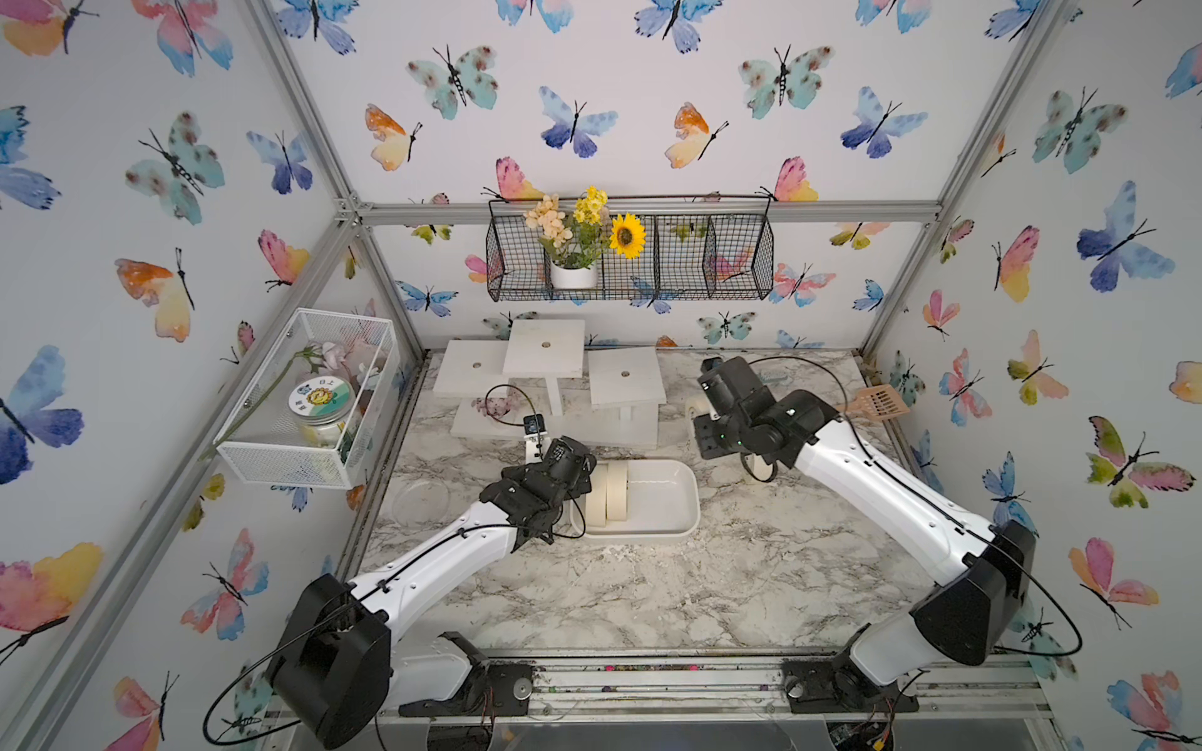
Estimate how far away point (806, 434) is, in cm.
51.5
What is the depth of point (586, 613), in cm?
83.1
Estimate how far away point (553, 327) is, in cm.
95.9
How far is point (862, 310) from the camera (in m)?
1.173
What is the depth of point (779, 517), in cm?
94.6
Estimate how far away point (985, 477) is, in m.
0.870
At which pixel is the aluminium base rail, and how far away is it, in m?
(966, 691), 0.758 m
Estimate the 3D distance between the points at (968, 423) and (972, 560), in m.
0.623
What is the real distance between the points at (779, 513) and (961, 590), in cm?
54.2
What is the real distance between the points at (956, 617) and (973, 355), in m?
0.677
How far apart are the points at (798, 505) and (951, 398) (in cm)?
37.8
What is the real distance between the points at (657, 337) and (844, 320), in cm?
47.7
